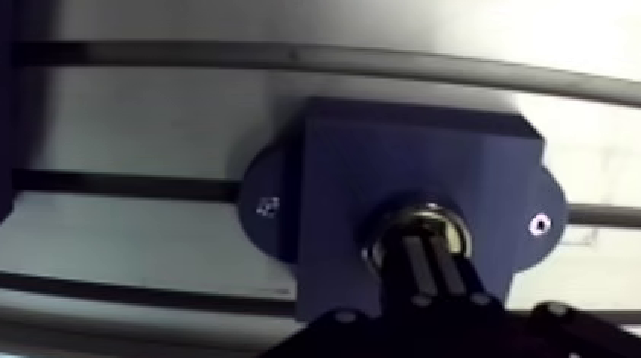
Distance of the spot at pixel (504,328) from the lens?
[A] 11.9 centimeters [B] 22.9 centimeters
[A] 11.9 centimeters
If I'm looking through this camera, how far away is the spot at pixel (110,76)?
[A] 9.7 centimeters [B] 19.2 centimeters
[B] 19.2 centimeters
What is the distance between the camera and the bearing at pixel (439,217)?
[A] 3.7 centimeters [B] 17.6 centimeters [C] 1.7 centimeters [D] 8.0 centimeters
[B] 17.6 centimeters
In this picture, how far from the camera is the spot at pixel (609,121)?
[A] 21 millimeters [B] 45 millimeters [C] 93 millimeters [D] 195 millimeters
[D] 195 millimeters
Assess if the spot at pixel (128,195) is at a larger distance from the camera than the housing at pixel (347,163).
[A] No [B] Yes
[B] Yes
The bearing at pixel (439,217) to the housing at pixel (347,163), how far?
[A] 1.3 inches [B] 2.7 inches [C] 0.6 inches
[A] 1.3 inches
